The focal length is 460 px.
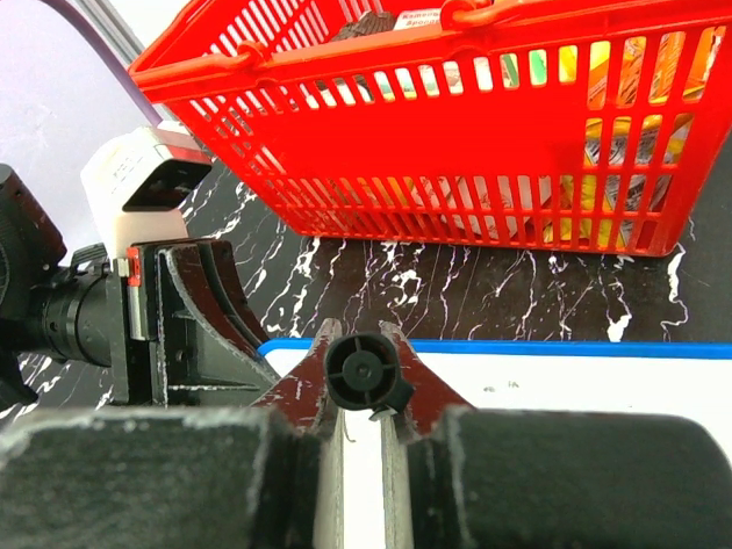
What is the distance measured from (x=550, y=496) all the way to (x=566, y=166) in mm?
313

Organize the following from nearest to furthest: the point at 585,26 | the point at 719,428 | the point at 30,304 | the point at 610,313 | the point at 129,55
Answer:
1. the point at 719,428
2. the point at 585,26
3. the point at 30,304
4. the point at 610,313
5. the point at 129,55

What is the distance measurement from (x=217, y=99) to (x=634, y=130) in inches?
11.58

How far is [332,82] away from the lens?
0.305m

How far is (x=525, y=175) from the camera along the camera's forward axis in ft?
1.072

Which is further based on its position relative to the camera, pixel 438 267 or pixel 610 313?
pixel 438 267

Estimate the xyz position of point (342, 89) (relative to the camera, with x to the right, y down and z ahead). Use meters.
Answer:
(-0.017, -0.130, 0.320)

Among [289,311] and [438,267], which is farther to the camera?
[289,311]

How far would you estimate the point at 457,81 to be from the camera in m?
0.293

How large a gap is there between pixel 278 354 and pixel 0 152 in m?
0.614

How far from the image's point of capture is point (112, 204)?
0.232 m

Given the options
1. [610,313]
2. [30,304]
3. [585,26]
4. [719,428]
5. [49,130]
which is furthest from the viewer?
[49,130]

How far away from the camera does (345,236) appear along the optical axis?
501 mm

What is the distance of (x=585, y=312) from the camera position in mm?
365

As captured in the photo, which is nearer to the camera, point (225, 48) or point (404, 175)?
point (404, 175)

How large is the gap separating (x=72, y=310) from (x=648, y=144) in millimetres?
356

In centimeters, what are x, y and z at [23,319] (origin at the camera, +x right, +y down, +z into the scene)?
(-19.6, 2.6, 26.1)

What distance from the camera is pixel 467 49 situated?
0.244 m

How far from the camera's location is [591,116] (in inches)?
10.37

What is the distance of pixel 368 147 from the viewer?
355 millimetres

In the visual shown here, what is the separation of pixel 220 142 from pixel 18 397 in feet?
0.823

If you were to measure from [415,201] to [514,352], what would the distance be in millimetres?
225

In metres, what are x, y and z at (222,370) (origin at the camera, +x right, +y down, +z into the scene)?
(-0.078, 0.052, 0.247)
